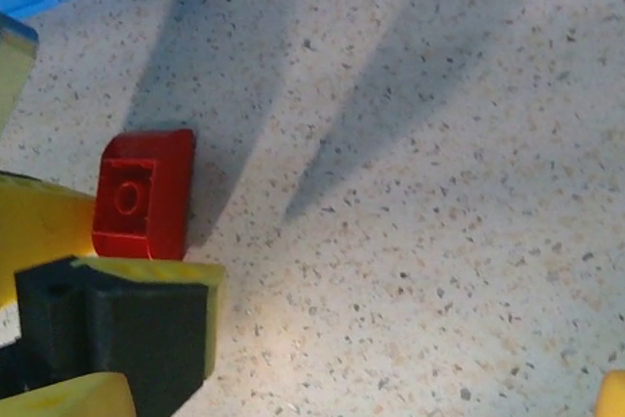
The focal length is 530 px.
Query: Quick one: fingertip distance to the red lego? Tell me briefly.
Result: Close to 6.1 inches.
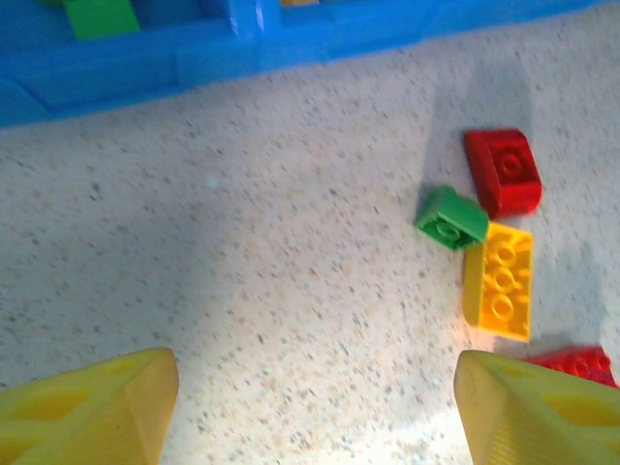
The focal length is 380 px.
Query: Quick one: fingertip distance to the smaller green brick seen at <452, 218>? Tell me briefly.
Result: Close to 5.9 inches.
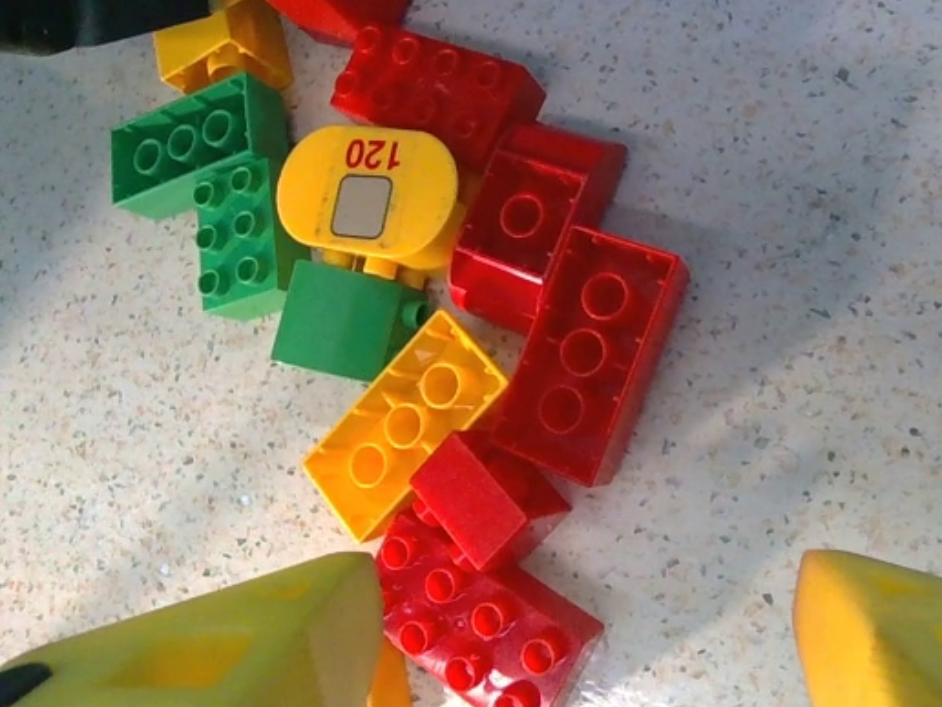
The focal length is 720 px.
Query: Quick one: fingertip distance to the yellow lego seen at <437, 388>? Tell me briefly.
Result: Close to 4.7 inches.
